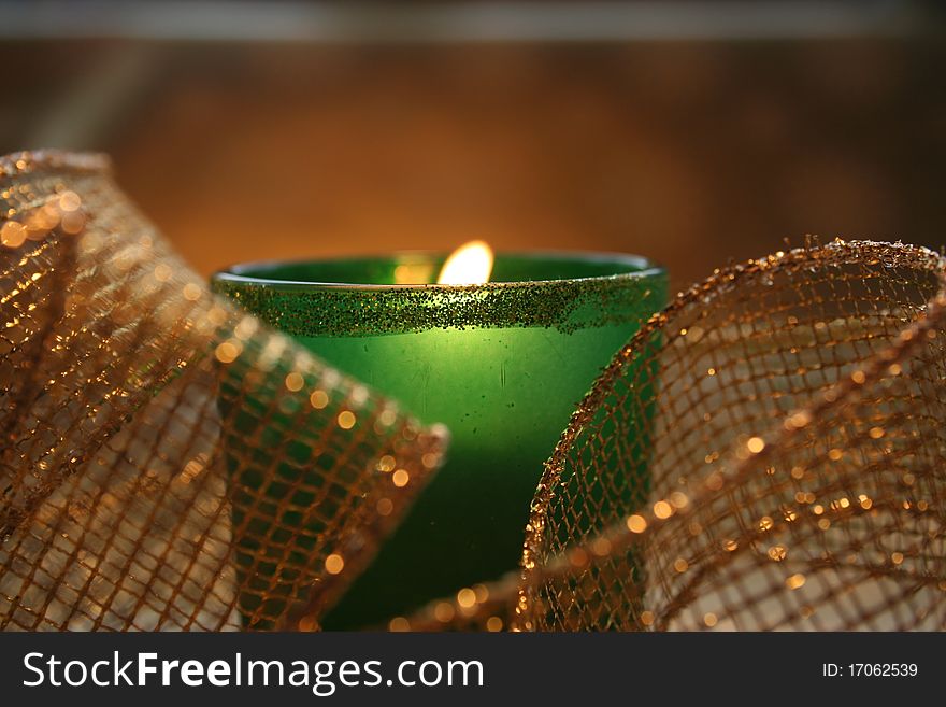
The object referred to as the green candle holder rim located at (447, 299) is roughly 5.8 centimeters long.
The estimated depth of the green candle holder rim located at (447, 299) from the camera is 21.7 centimeters.
